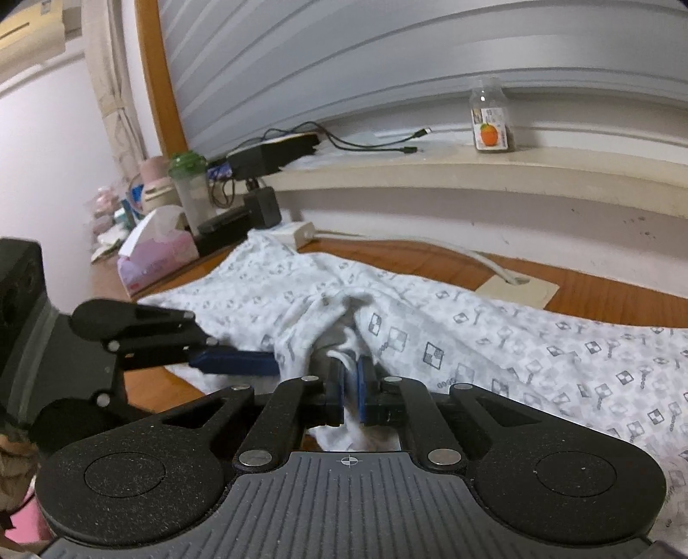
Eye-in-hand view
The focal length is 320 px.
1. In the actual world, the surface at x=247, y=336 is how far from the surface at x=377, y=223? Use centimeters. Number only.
21.2
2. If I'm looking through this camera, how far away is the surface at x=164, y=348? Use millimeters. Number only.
195
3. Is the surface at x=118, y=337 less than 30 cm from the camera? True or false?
true
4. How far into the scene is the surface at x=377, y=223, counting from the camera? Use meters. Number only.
0.394
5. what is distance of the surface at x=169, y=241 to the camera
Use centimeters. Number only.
53.0
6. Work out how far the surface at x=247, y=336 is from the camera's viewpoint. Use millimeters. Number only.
269
